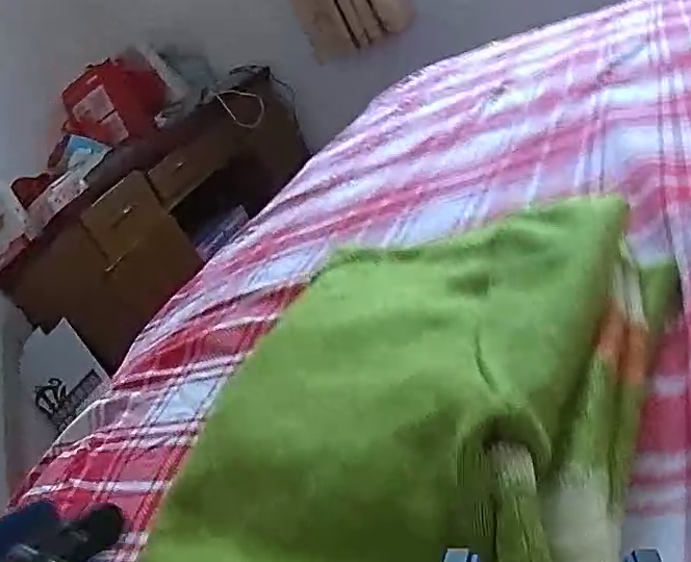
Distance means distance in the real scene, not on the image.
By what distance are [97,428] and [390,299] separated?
1.164 ft

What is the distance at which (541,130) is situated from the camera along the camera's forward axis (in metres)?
0.576

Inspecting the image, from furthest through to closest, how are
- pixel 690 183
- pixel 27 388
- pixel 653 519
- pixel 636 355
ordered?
pixel 27 388
pixel 690 183
pixel 636 355
pixel 653 519

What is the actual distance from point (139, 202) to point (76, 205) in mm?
220

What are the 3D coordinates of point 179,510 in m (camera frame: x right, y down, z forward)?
(-0.073, 0.090, 0.250)

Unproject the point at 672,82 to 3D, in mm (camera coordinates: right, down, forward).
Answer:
(285, -197, 522)

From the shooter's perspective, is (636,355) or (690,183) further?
(690,183)

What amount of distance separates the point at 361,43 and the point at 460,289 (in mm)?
2040

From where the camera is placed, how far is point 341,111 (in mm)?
2419

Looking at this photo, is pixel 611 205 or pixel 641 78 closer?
pixel 611 205

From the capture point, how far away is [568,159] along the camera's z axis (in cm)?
47.6

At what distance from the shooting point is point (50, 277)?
179.9 centimetres

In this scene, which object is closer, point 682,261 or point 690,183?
point 682,261

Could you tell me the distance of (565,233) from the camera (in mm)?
279

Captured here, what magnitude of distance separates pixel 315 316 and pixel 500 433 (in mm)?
162

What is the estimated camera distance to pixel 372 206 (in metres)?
0.623

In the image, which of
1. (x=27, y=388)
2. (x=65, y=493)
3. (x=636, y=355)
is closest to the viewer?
(x=636, y=355)

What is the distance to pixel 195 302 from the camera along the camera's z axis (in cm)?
68.2

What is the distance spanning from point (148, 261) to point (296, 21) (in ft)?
3.554

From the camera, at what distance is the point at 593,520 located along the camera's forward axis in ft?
0.511

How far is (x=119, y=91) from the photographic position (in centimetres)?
221.6

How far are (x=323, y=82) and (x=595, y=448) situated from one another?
7.723ft

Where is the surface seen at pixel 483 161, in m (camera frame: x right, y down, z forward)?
(0.122, -0.111, 0.578)
